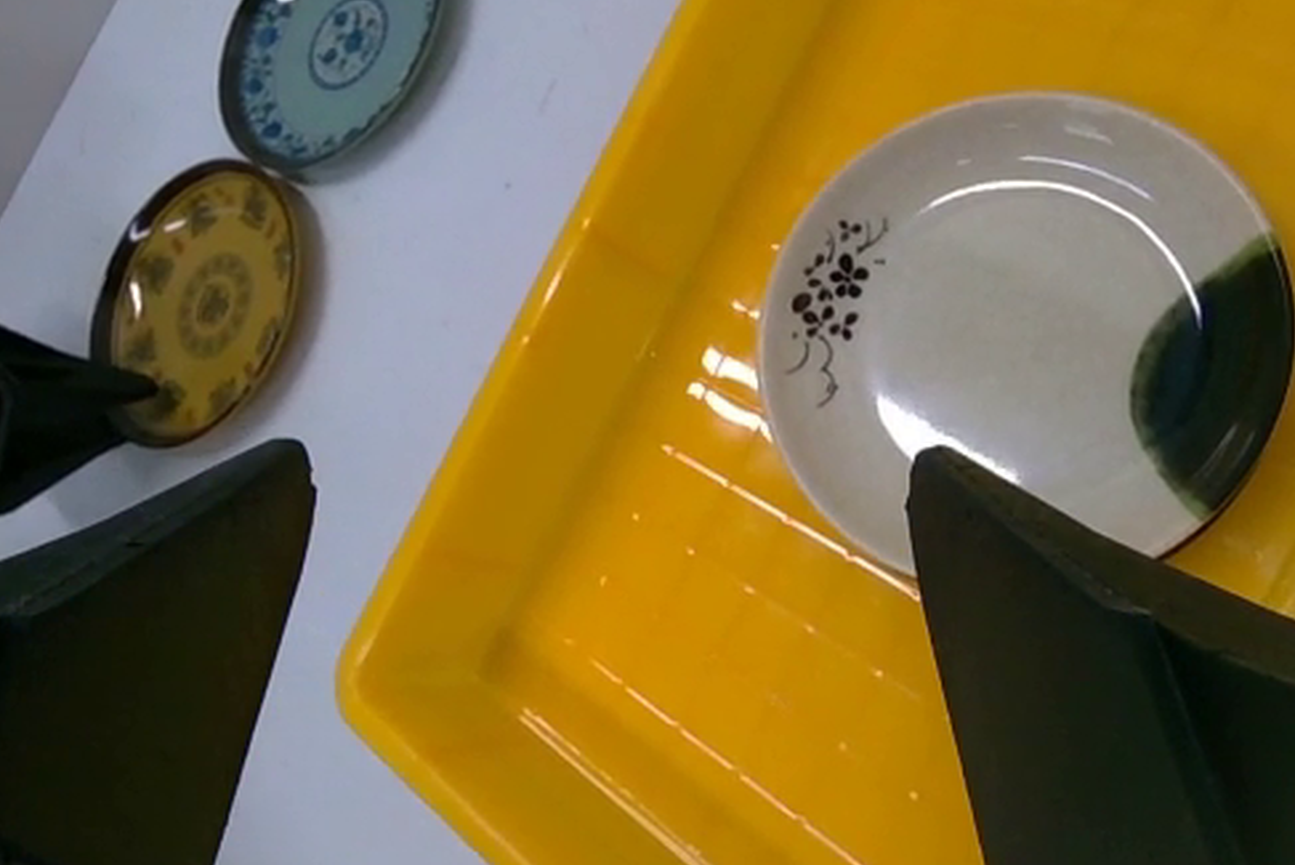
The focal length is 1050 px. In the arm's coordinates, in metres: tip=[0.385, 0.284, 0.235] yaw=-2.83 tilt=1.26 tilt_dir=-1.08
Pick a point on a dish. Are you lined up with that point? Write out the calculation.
Dish: at (1033, 286)
Spot straight below the gripper: (963, 598)
Error right in the picture ≈ 0.034 m
Error up in the picture ≈ 0.090 m
Picture right, in the arm's axes = (cos(yaw), sin(yaw)) = (cos(-2.83), sin(-2.83)) = (-0.952, -0.307)
Picture up, in the arm's axes = (-sin(yaw), cos(yaw)) = (0.307, -0.952)
Move = error right × picture right + error up × picture up = 0.034 × (-0.952, -0.307) + 0.090 × (0.307, -0.952) = (-0.005, -0.096) m
Goal = tip + move = (0.385, 0.284) + (-0.005, -0.096) = (0.380, 0.188) m
Length of the move = √((-0.005)² + (-0.096)²) = 0.096 m
Lined up (within 0.02 m)? 0.096 ≥ 0.02, so no
